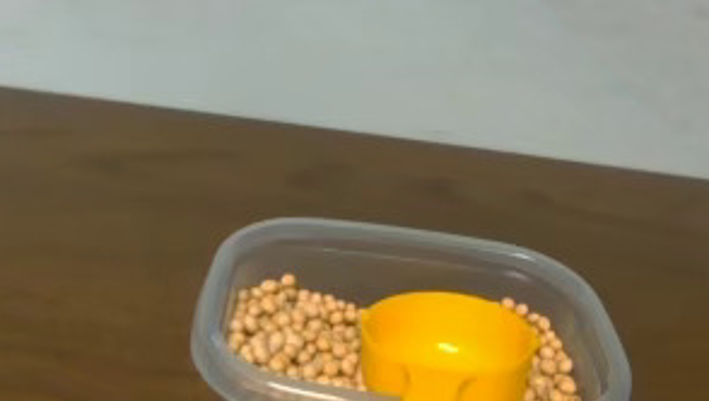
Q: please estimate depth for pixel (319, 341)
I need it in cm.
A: It's roughly 30.9 centimeters from the lens.
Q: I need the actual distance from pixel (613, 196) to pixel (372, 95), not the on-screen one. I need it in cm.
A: About 19.8 centimeters.
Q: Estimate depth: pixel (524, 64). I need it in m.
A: It's roughly 0.601 meters from the lens.
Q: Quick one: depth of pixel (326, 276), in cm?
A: Approximately 34.2 centimeters.
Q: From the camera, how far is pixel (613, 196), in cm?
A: Approximately 58.8 centimeters.
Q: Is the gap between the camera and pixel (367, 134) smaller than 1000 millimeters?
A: yep
